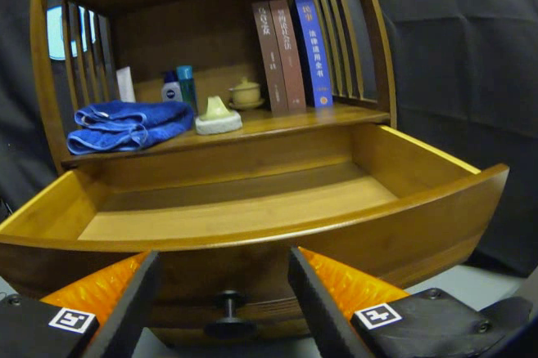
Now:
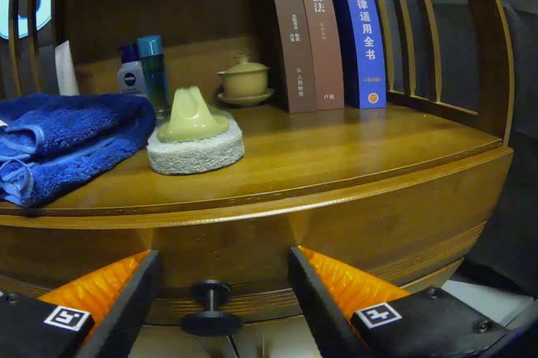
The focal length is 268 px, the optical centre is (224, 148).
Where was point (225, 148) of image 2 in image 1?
[233, 122]
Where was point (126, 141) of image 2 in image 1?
[180, 125]
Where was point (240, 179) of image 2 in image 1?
[243, 134]
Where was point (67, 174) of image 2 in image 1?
[158, 135]
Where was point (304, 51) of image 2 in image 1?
[279, 75]
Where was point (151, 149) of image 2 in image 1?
[197, 124]
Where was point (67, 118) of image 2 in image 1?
[152, 111]
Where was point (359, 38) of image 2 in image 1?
[312, 64]
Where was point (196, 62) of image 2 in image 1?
[213, 81]
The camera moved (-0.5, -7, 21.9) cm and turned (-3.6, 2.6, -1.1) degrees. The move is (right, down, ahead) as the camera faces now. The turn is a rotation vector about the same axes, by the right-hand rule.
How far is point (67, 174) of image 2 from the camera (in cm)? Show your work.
Match in image 1: (158, 135)
Lens distortion: too large to triangulate
Depth ≈ 16.5 cm
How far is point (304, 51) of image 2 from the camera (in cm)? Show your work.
Match in image 1: (279, 75)
Lens distortion: too large to triangulate
Depth ≈ 28.8 cm
